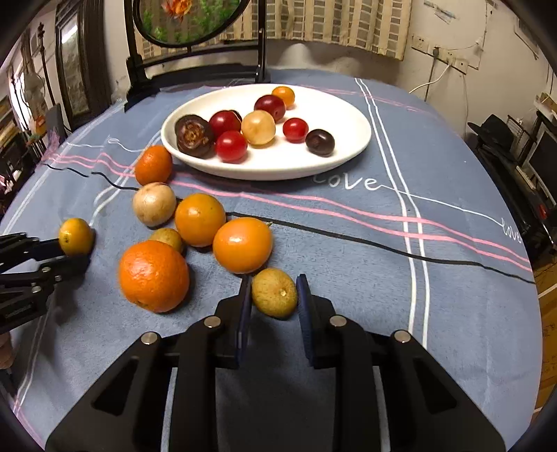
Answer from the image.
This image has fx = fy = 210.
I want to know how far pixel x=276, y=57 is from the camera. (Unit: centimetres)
approx. 81.4 cm
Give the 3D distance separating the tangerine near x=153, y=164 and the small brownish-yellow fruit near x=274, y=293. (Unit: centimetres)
approx. 16.3 cm
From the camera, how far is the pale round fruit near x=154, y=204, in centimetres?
approx. 15.2 cm
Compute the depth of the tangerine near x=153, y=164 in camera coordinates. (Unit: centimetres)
approx. 17.4 cm
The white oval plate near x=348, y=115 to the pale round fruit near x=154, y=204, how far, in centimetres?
approx. 26.0 cm
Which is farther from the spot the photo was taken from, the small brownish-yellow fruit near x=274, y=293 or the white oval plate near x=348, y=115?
the white oval plate
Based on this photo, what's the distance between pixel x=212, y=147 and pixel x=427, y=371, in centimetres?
approx. 24.6 cm
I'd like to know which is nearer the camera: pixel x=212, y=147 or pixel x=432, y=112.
pixel x=212, y=147
